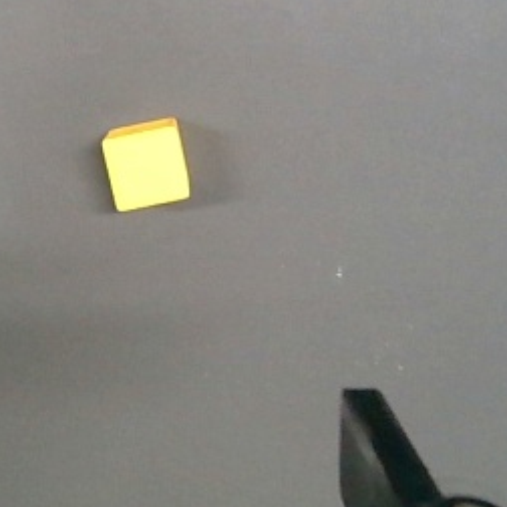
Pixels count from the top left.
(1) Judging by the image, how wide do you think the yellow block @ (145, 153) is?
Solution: around 5.1 cm
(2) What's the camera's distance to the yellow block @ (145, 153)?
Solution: around 52.1 cm
